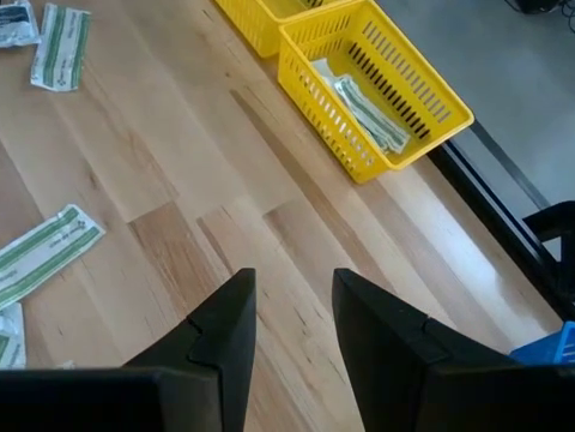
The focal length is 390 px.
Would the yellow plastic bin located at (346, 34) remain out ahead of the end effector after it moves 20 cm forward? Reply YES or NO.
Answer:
YES.
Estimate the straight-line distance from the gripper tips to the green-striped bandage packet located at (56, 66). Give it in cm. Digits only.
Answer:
29.9
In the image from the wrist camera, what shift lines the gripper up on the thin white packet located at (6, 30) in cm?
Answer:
left by 21.5 and up by 8.7
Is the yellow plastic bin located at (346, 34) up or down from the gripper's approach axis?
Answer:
up
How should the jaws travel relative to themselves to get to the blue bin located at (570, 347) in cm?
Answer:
right by 21.4, down by 13.2 and forward by 13.4
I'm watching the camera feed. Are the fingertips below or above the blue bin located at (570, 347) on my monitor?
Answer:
Above.
